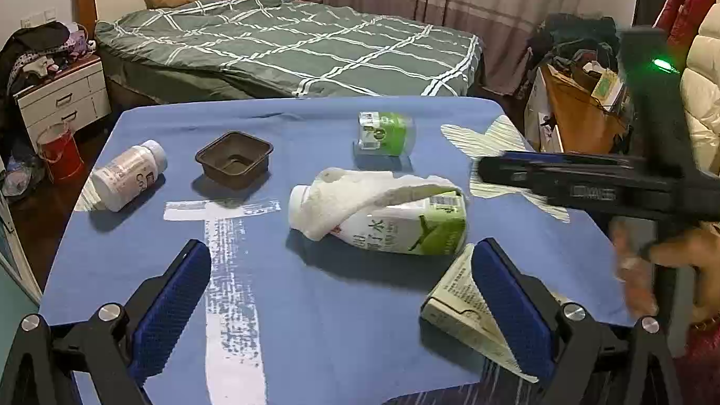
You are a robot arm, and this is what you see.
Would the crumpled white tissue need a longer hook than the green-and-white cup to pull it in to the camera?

No

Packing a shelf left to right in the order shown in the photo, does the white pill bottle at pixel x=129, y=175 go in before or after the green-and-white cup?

Before

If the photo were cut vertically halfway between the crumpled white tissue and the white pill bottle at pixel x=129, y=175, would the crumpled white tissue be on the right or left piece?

Right

